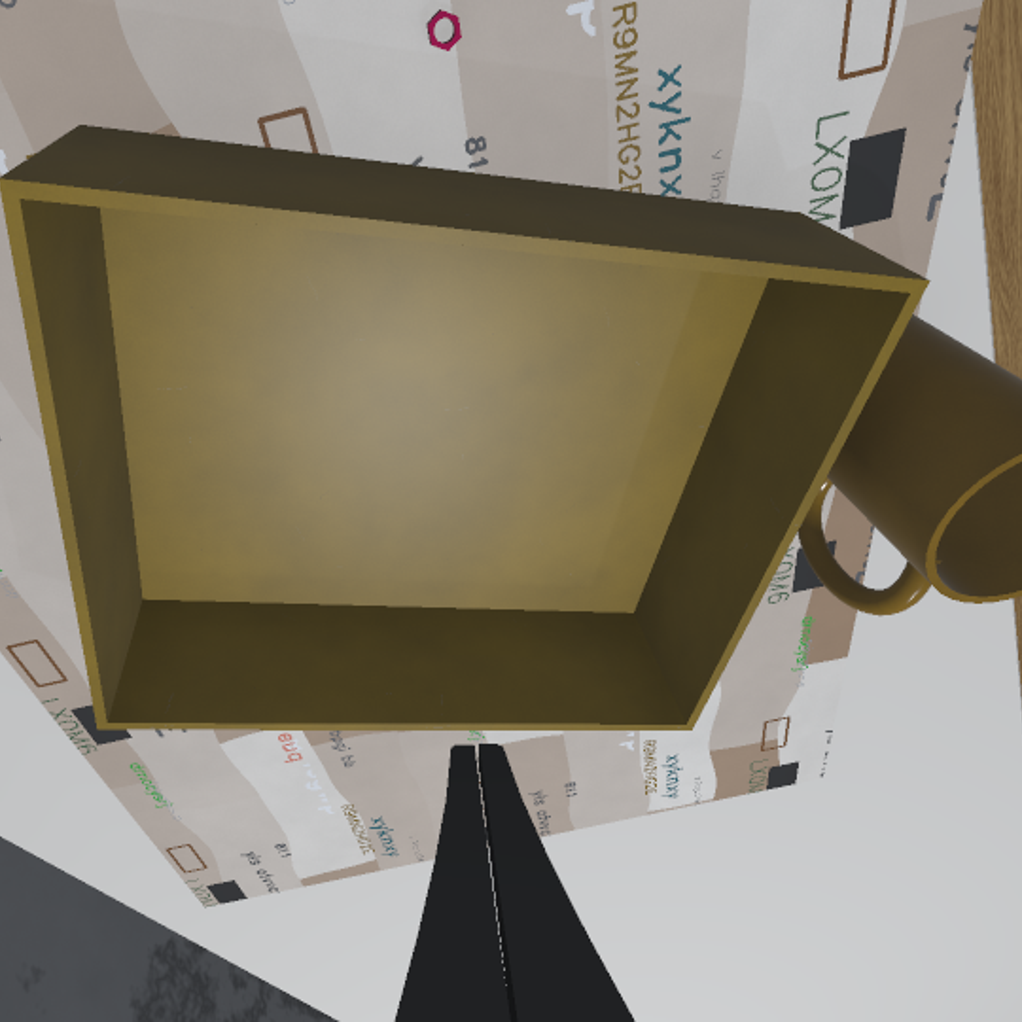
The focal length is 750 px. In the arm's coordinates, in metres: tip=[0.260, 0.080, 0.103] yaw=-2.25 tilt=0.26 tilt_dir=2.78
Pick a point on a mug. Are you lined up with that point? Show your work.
Mug: pixel (947, 453)
Spot straight below the gripper: (401, 362)
Offset right in the image ≈ 0.164 m
Offset up in the image ≈ 0.004 m
Image right, in the arm's axes = (cos(yaw), sin(yaw)) = (cos(-2.25), sin(-2.25)) = (-0.628, -0.778)
Image up, in the arm's axes = (-sin(yaw), cos(yaw)) = (0.778, -0.628)
Move = offset right · image right + offset up · image up = 0.164 · (-0.628, -0.778) + 0.004 · (0.778, -0.628) = (-0.100, -0.130) m
Goal = tip + move = (0.260, 0.080) + (-0.100, -0.130) = (0.160, -0.050) m
Distance to move = √((-0.100)² + (-0.130)²) = 0.164 m
Lined up (within 0.02 m)? 0.164 ≥ 0.02, so no
